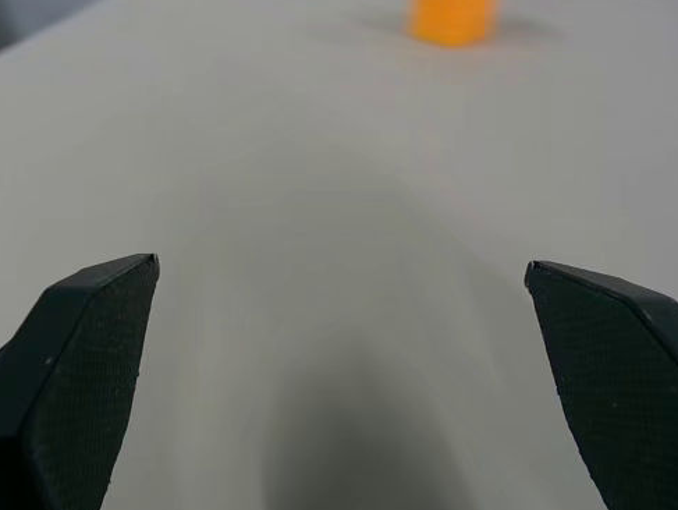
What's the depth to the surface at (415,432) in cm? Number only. 11.5
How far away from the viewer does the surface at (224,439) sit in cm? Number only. 11.8
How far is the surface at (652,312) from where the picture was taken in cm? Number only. 7.3
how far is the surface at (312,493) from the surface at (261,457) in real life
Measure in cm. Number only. 1.3
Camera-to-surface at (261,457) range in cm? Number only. 11.6
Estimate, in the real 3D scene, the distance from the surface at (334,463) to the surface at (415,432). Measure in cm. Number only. 1.8
